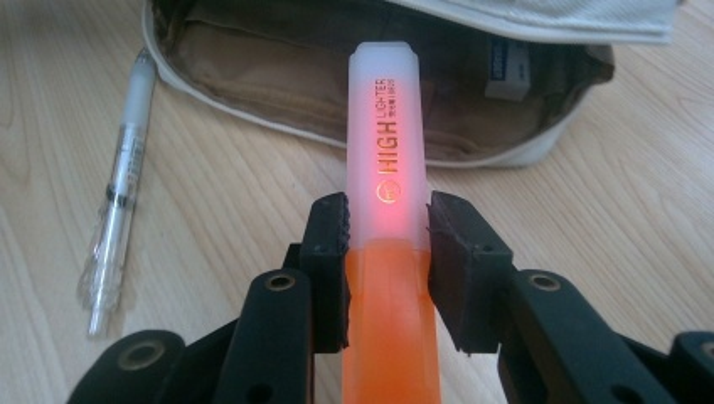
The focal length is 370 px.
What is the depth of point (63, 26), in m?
0.218
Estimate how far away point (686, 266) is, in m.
0.146
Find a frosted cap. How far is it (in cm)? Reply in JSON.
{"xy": [383, 118], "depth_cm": 9.8}
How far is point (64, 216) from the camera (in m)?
0.168
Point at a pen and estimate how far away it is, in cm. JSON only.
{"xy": [118, 202], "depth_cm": 16.0}
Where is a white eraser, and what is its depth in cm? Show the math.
Location: (509, 68)
Edges: (490, 67), (528, 72)
Apparent span = sqrt((528 - 490)^2 + (72 - 67)^2) = 38 px
Physical span ≈ 1.7 cm
Distance from the camera = focal length * physical span / apparent span = 370 * 1.7 / 38 = 16.6 cm
